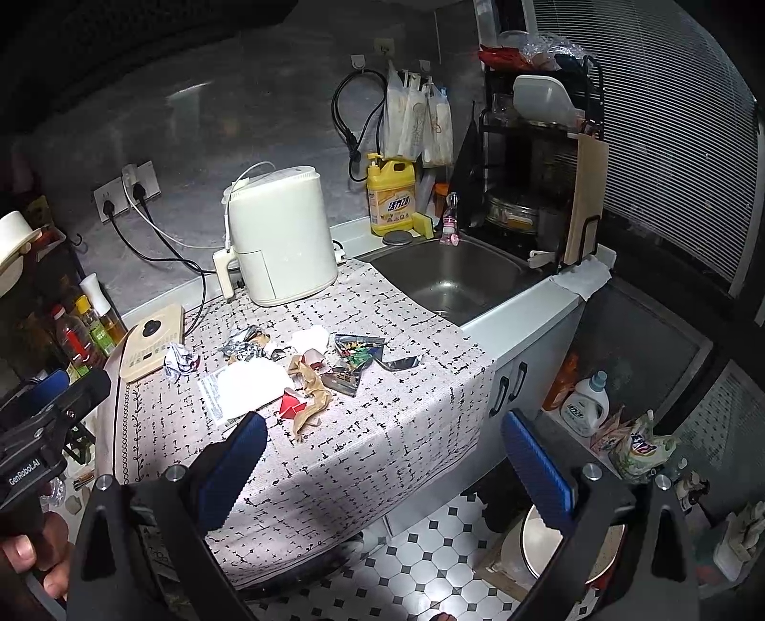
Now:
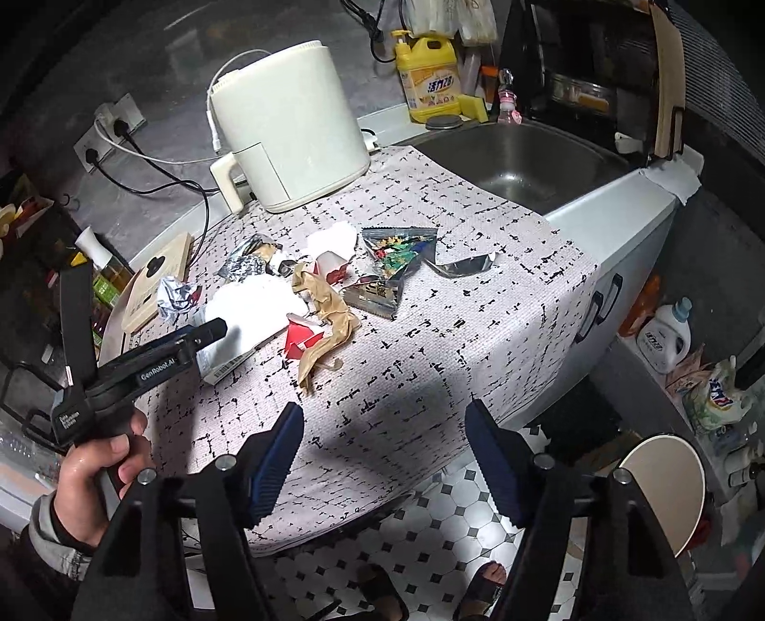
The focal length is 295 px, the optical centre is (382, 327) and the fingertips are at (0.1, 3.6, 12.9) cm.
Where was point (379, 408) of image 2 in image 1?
[346, 449]
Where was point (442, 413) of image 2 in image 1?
[385, 459]
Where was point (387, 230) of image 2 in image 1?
[351, 337]
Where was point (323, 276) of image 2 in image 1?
[308, 365]
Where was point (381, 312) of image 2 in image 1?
[346, 391]
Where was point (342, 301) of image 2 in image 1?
[321, 382]
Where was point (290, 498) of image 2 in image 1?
[273, 523]
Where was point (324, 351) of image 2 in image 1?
[310, 414]
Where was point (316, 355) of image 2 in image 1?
[305, 416]
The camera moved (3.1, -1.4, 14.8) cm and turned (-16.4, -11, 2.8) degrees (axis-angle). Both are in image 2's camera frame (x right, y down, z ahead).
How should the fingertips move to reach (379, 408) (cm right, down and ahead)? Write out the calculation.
In image 1: (346, 449)
Lens distortion: too large to triangulate
Depth by eye ≈ 22.1 cm
Right of the camera ≈ -0.2 cm
Down from the camera ≈ 6.3 cm
Offset = (right, down, depth) - fingertips = (-0.2, 6.3, 22.1) - (0.1, 3.6, 12.9) = (-0.3, 2.7, 9.2) cm
Would closing now pinch that exact spot? no
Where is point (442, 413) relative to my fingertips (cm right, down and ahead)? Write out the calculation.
In image 1: (385, 459)
Lens distortion: too large to triangulate
Depth by eye ≈ 27.1 cm
Right of the camera ≈ 5.8 cm
Down from the camera ≈ 8.3 cm
Offset = (right, down, depth) - fingertips = (5.8, 8.3, 27.1) - (0.1, 3.6, 12.9) = (5.7, 4.7, 14.2) cm
Would closing now pinch that exact spot? no
